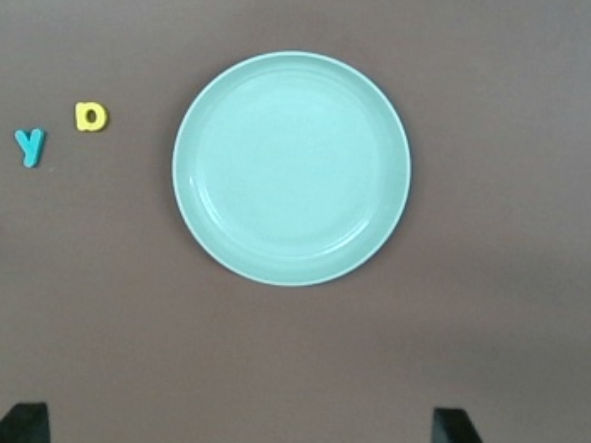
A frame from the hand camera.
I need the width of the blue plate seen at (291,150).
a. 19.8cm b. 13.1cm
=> a
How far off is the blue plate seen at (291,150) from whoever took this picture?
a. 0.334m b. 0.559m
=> b
